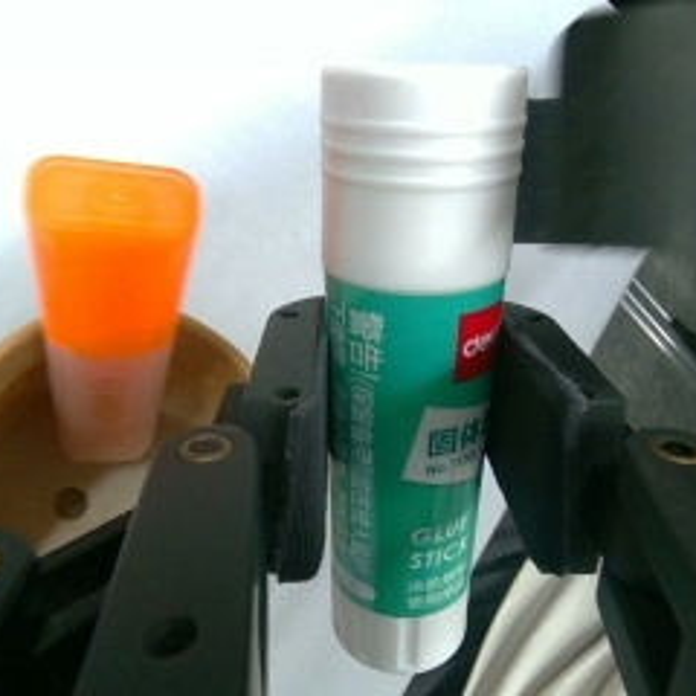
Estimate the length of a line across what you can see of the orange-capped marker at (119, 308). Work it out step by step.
Actual size: about 2.2 cm
Edge pixels: (42, 308), (178, 308)
Size in pixels = 178 - 42 = 136 px
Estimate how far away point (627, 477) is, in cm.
6.6
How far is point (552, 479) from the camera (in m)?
0.076
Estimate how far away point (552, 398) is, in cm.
7.5
